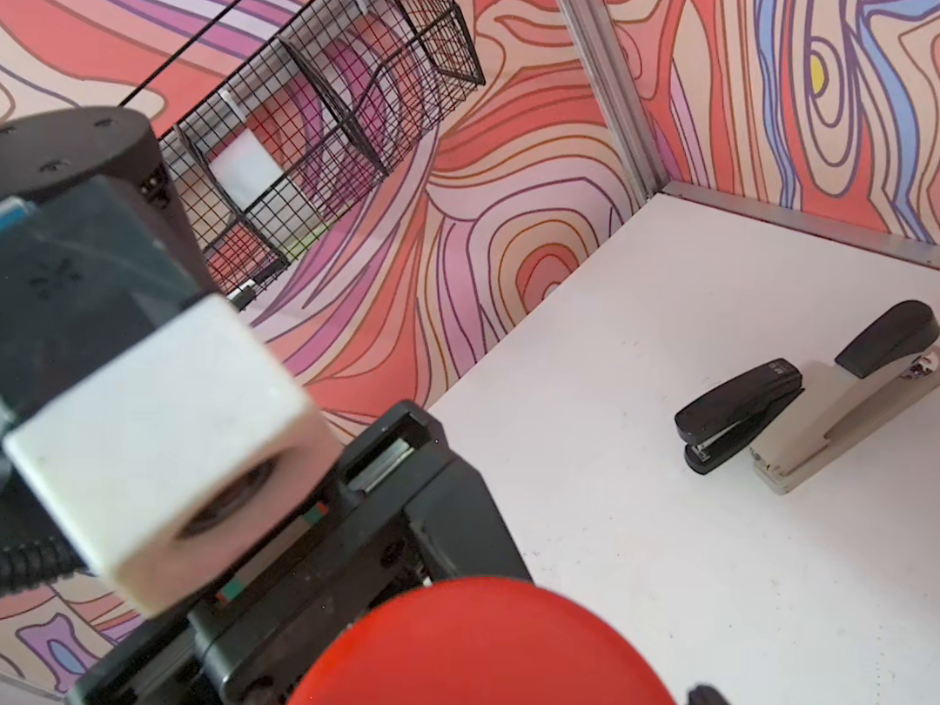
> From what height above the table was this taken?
The camera is at 41.5 centimetres.
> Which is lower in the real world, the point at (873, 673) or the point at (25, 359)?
The point at (873, 673) is lower.
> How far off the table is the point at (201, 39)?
It's 41.9 centimetres up.
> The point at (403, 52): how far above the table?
It's 30.6 centimetres up.
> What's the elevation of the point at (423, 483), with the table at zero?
It's 32.0 centimetres up.
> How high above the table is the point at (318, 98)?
It's 32.5 centimetres up.
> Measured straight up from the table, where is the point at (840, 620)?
Its height is 0.0 centimetres.
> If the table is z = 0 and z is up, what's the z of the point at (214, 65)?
It's 39.9 centimetres up.
